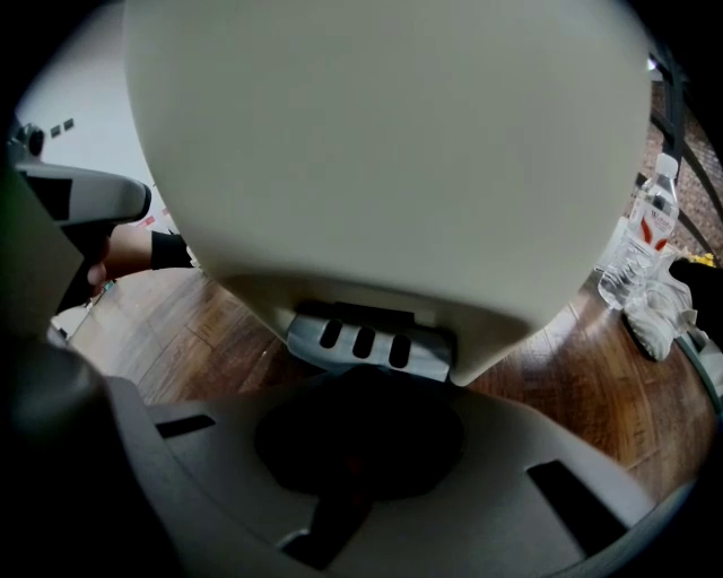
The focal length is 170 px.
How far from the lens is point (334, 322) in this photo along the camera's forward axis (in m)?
0.12

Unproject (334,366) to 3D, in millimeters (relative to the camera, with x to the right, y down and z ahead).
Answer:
(-18, 53, 107)

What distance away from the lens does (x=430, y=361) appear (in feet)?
0.33

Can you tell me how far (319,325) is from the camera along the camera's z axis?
0.11 m

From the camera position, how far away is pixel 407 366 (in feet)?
0.33

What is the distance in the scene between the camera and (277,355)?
13.9 centimetres

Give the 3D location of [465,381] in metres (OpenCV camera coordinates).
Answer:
(0.081, 0.074, 0.112)

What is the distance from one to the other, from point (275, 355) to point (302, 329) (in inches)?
2.13

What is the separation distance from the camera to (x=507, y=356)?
0.367 ft

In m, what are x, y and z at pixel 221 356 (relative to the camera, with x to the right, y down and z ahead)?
(-0.144, 0.071, 0.139)

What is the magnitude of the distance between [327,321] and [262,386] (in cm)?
8.2

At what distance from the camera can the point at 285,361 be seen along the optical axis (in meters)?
0.13

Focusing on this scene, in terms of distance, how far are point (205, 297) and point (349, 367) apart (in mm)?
279

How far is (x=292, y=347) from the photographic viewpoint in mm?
114

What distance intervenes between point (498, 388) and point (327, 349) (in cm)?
13.0

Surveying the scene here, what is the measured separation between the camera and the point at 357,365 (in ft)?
0.34
